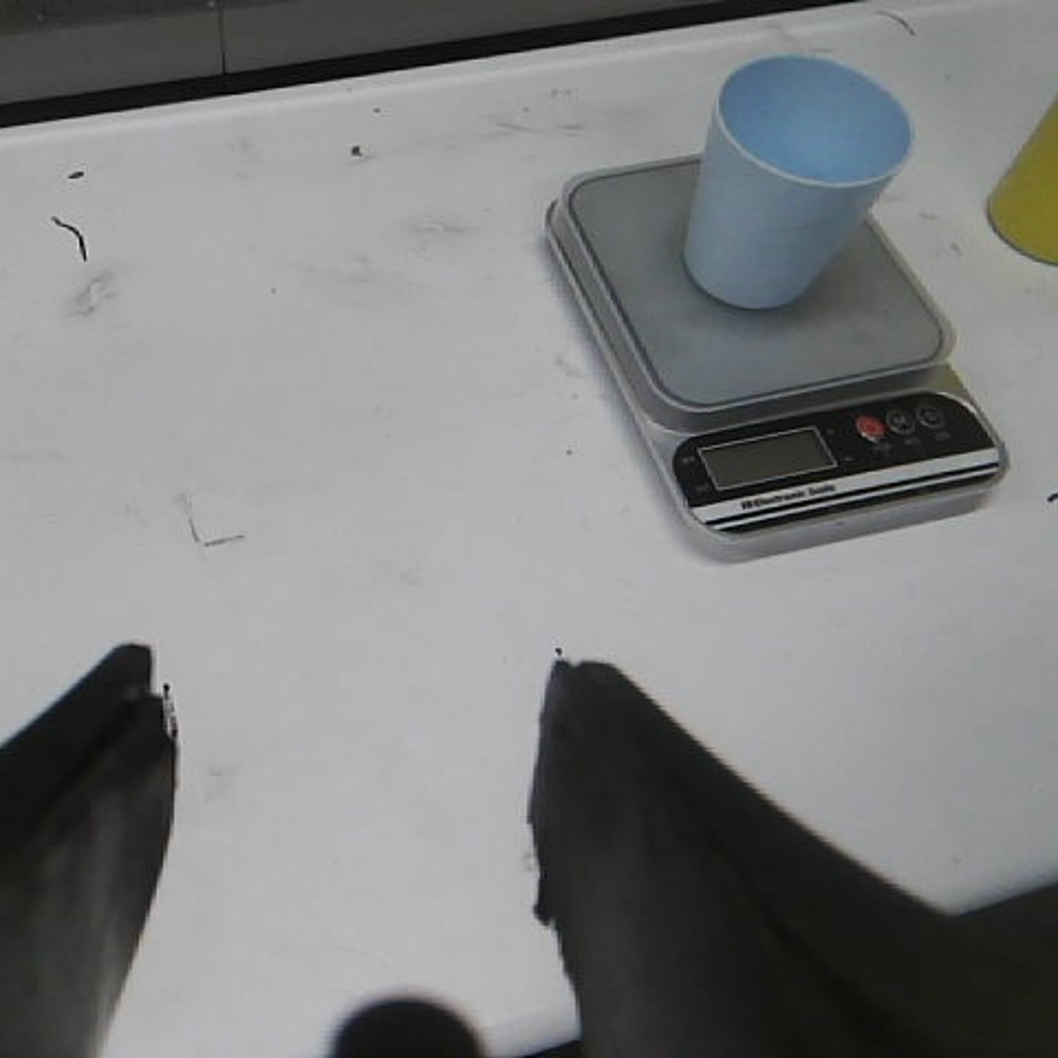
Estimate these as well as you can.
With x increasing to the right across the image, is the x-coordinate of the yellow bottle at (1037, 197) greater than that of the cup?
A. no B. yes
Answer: B
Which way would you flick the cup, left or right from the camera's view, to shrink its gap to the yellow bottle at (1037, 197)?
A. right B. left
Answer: A
